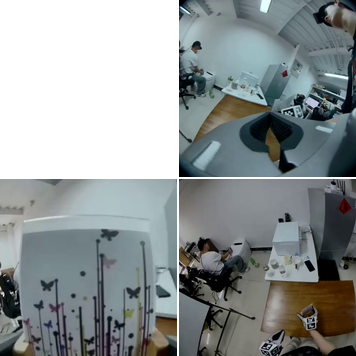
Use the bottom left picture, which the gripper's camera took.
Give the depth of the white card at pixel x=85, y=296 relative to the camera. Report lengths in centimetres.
7.4 cm

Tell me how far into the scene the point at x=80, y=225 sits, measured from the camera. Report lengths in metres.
0.082 m

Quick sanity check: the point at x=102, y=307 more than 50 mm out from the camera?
yes

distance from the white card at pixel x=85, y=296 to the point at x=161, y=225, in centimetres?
148.9 cm

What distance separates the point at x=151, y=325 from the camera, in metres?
0.073 m

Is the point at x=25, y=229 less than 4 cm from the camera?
no

